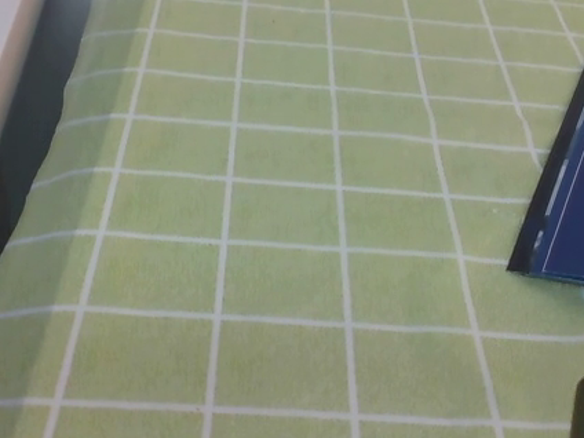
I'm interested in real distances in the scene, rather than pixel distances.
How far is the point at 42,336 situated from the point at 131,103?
14.9cm

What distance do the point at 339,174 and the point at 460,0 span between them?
0.21m

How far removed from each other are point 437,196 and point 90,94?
0.18 metres

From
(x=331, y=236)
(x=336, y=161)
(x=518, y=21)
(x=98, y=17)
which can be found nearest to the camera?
(x=331, y=236)

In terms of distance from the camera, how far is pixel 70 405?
276mm

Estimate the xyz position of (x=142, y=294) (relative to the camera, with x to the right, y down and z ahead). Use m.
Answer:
(-0.057, 0.028, 0.316)

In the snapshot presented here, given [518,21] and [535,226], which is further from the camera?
[518,21]

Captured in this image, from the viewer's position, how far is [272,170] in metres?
0.38

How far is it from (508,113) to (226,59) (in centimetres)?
15.3

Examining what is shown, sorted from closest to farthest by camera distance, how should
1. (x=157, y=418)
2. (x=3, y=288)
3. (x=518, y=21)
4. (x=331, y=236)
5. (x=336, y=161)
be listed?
(x=157, y=418)
(x=3, y=288)
(x=331, y=236)
(x=336, y=161)
(x=518, y=21)

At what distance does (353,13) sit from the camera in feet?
1.66

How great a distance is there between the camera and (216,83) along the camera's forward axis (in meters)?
0.43

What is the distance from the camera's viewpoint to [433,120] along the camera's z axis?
428 mm

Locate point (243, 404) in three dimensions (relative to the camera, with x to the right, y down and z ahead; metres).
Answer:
(-0.017, 0.063, 0.284)

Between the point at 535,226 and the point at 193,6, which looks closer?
the point at 535,226

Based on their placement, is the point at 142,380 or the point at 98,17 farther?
the point at 98,17

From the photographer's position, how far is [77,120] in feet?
1.30

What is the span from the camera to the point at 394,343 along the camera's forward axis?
1.021 feet

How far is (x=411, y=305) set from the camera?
0.33 m

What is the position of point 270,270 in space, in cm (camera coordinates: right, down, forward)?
(-0.9, 2.1, 33.3)

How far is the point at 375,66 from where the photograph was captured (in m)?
0.46

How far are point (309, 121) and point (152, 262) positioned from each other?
0.12m

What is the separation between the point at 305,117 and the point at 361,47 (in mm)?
83
